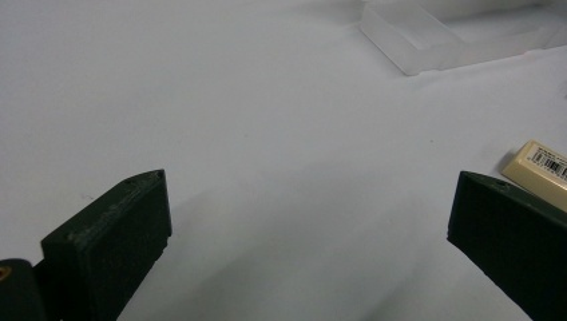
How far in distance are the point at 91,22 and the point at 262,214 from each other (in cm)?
21.9

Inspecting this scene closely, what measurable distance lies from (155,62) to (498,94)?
0.772ft

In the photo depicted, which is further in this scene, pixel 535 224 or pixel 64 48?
pixel 64 48

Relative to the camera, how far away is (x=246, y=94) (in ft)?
0.600

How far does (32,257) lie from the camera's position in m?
0.115

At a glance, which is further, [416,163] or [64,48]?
[64,48]

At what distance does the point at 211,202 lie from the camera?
134mm

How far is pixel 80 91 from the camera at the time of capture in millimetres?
177

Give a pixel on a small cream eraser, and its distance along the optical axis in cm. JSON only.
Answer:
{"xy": [540, 171], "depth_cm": 13.9}

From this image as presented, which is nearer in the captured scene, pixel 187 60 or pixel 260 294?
pixel 260 294

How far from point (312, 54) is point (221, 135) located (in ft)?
0.331

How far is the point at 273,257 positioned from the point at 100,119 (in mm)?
125

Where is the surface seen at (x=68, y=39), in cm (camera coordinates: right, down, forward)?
(-15.8, -8.9, 21.2)

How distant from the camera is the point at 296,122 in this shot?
16.9 centimetres

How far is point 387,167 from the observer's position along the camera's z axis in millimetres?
152

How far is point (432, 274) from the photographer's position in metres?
0.119

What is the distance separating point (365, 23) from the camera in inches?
9.19

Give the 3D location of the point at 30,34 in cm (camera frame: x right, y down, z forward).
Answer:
(-18.8, -9.4, 21.4)

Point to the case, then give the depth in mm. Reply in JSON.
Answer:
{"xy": [428, 36], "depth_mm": 239}
